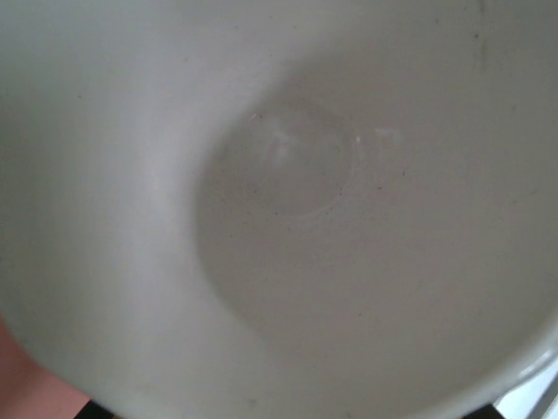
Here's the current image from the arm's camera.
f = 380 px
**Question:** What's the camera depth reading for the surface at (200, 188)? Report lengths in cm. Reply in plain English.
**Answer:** From where the picture was taken, the surface at (200, 188) is about 8.9 cm away.

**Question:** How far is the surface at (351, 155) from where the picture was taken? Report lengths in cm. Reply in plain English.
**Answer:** The camera is separated from the surface at (351, 155) by 9.4 cm.

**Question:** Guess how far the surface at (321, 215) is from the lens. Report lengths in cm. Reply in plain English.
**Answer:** From the look of it, the surface at (321, 215) is 9.4 cm from the camera.

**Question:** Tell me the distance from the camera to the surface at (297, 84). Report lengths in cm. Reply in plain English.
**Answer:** The camera is separated from the surface at (297, 84) by 9.3 cm.

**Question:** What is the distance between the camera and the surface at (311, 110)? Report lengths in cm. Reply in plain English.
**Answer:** From the viewpoint of this photo, the surface at (311, 110) is 9.5 cm away.

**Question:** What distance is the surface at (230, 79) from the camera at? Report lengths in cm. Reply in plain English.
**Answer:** Along the camera's viewing axis, the surface at (230, 79) is 8.9 cm out.

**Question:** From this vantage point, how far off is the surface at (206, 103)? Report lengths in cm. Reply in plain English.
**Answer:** The estimated depth of the surface at (206, 103) from the camera is 8.9 cm.

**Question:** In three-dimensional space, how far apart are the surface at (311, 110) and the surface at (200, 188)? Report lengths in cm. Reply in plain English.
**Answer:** The 3D distance between the surface at (311, 110) and the surface at (200, 188) comes to 3.4 cm.

